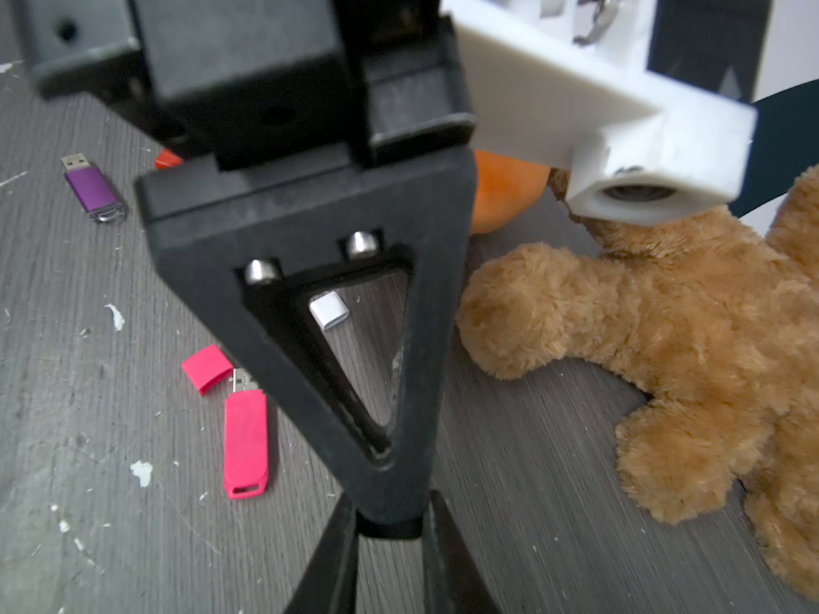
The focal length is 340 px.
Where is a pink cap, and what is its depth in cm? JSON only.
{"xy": [208, 370], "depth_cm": 16.9}
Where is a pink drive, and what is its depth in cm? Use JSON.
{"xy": [245, 441], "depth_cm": 15.6}
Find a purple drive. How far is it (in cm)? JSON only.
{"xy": [93, 187], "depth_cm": 20.4}
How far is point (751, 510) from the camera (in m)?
0.208
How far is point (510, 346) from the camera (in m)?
0.158
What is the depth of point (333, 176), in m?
0.063
